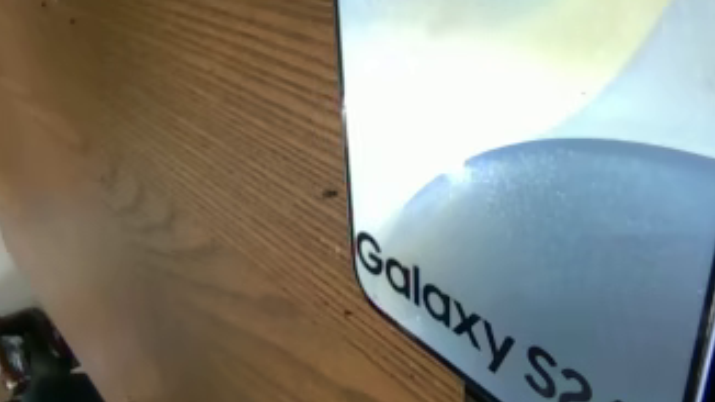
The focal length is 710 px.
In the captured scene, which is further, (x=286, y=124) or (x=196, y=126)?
(x=196, y=126)

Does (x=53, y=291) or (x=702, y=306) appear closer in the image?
(x=702, y=306)

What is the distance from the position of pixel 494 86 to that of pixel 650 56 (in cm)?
2.5

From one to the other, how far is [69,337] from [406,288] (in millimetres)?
543

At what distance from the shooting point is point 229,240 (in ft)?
0.729

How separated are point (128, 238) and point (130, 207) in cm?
2.7

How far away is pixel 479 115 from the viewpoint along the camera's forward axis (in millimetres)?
103

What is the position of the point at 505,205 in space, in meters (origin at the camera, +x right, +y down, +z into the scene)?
(0.022, 0.001, 0.105)

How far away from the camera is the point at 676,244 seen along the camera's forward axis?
83 millimetres

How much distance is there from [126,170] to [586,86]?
0.241m

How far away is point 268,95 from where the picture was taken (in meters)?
0.169

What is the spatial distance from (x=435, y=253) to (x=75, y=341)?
0.537 metres

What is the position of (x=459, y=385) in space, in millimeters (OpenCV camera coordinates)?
(21, 37, 145)

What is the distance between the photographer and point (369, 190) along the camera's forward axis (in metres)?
0.133

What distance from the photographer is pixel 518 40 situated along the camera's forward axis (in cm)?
9.2

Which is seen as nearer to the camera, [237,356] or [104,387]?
[237,356]

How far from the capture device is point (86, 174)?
351 millimetres

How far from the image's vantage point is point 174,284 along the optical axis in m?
0.291

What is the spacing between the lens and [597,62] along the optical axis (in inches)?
3.28

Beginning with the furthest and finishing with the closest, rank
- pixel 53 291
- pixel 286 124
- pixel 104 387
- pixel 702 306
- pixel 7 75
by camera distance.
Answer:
pixel 53 291, pixel 104 387, pixel 7 75, pixel 286 124, pixel 702 306

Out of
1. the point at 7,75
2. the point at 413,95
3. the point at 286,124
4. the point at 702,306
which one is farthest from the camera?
the point at 7,75

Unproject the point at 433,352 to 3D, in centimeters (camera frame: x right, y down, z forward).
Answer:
(1.4, 2.8, 13.4)
